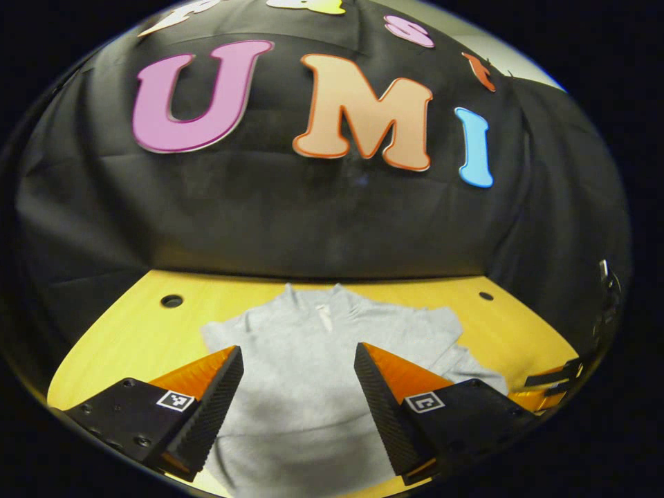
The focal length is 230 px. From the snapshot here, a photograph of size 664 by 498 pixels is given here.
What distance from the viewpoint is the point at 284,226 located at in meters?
0.44

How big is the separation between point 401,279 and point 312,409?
1.446 ft

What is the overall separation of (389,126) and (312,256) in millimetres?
366

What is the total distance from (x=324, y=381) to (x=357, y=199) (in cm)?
37.6

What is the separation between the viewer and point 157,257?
0.41 meters

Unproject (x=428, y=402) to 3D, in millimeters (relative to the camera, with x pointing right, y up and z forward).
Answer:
(46, -75, 68)

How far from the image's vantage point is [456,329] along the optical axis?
35.9 cm

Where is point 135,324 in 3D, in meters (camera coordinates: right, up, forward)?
(-0.348, -0.156, 0.257)

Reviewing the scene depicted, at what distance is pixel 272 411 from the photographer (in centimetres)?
18.5

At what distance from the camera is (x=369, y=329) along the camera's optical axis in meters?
0.34

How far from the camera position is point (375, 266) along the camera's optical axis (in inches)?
20.22

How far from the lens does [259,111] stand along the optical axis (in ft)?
1.06

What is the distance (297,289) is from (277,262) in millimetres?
83

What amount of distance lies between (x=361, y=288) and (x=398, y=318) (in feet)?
0.53

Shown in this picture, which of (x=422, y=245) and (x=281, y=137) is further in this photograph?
(x=422, y=245)

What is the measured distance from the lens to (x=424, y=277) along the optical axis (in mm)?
579

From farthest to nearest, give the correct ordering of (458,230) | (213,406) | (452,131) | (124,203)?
(458,230) → (452,131) → (124,203) → (213,406)

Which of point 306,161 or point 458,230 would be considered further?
point 458,230

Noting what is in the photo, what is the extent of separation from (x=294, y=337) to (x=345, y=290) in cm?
17.9

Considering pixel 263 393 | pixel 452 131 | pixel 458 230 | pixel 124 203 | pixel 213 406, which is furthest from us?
pixel 458 230

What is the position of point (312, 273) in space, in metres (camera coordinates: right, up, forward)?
(-0.044, -0.063, 0.496)

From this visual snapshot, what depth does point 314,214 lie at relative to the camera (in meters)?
0.44

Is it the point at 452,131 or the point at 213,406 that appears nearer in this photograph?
the point at 213,406
